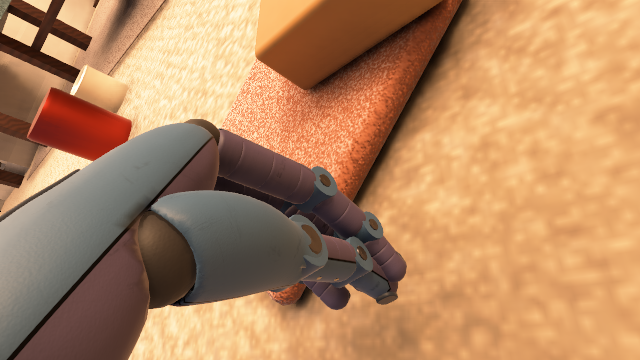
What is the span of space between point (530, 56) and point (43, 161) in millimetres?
2042

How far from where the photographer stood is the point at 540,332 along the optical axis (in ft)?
0.530

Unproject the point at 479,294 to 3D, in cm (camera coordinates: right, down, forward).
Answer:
(7.8, 5.6, 18.4)

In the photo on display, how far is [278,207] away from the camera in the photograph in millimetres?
180

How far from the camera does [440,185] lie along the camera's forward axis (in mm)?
220

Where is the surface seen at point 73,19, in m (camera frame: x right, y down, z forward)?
(-1.651, -1.075, 2.539)

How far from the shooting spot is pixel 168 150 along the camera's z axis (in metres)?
0.104

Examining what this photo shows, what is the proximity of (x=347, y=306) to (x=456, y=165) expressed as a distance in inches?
4.28

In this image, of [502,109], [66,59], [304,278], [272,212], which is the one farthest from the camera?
[66,59]

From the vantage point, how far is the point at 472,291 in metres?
0.187

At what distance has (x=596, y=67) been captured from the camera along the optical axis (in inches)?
7.15

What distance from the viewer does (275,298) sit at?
0.256m

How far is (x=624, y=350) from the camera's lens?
0.141m

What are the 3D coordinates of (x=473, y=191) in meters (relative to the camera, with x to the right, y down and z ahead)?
(0.083, 0.006, 0.205)

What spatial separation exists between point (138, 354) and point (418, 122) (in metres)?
0.388

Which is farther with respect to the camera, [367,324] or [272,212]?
[367,324]

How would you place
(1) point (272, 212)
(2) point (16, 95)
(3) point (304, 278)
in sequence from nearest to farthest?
1. (1) point (272, 212)
2. (3) point (304, 278)
3. (2) point (16, 95)

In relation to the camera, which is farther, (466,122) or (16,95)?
(16,95)

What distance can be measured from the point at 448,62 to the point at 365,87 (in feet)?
0.183

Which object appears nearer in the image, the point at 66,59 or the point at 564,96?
the point at 564,96

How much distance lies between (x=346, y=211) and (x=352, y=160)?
85mm

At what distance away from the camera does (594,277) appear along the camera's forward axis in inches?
6.09

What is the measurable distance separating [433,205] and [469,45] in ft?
0.348
